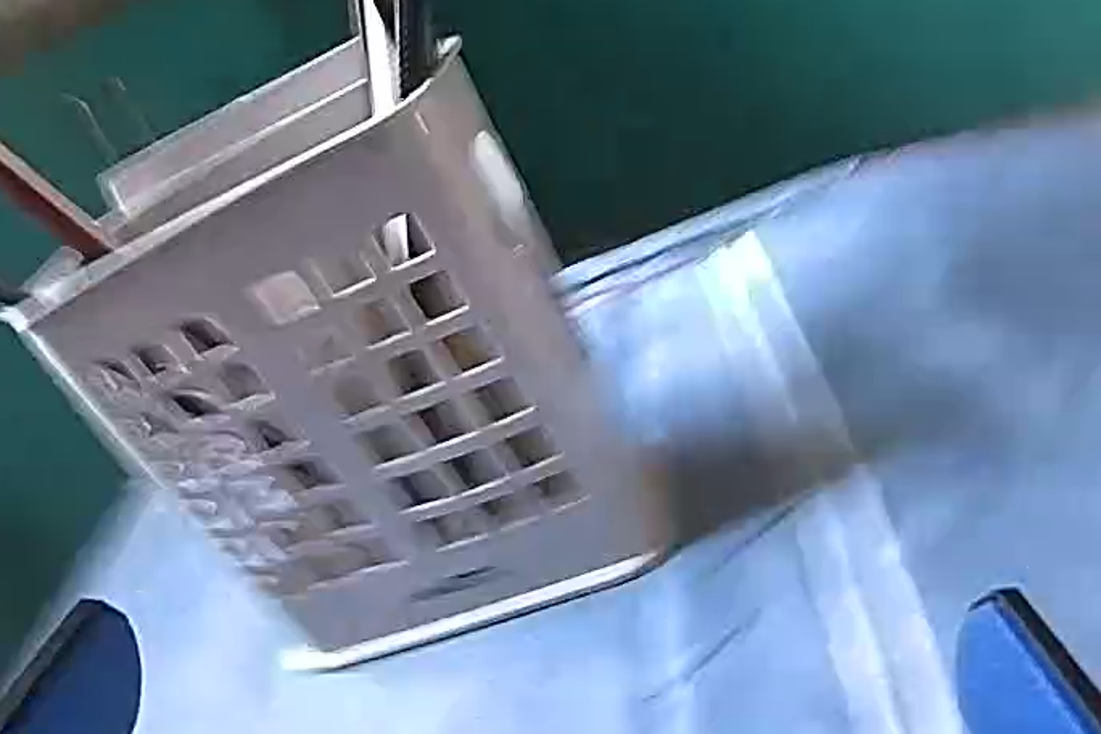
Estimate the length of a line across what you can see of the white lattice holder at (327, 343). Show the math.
True span ≈ 18.4 cm
Opposite edges: (203, 121), (443, 636)
Span in the image = √((443 - 203)² + (636 - 121)²) = 568 px
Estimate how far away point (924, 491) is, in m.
0.263
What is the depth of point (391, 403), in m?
0.267
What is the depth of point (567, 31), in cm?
151.1
